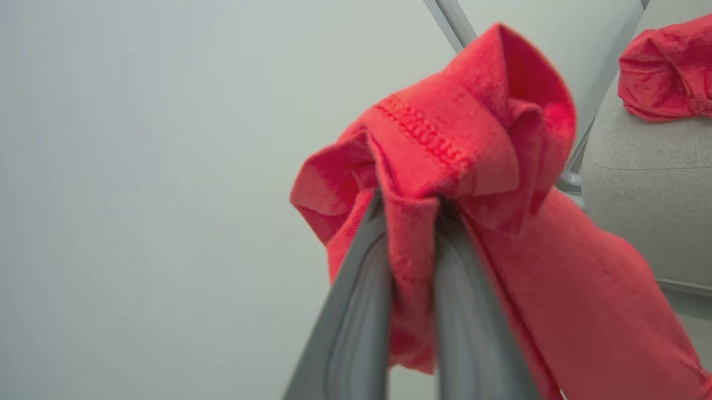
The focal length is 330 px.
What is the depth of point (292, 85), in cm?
49.3
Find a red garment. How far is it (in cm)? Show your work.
Position in the image: (694, 61)
Opposite edges: (697, 19), (702, 116)
Apparent size = √((702 − 697)² + (116 − 19)²) = 97 px
Real size ≈ 12.0 cm
Depth = focal length × real size / apparent size = 330 × 12.0 / 97 = 40.8 cm
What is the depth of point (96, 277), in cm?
35.2
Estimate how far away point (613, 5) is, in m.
1.111
